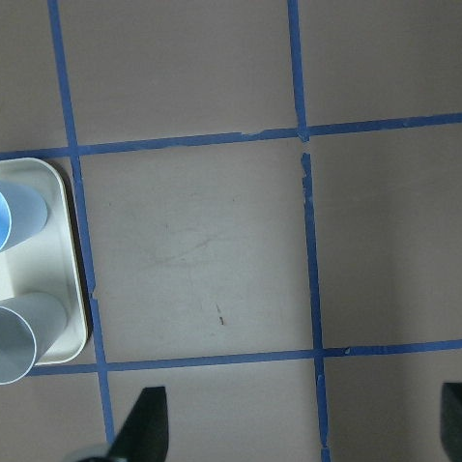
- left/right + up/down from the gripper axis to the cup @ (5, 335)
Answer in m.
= 0.286 to the left / 0.083 down
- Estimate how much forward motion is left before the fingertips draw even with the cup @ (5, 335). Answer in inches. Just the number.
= 11.6
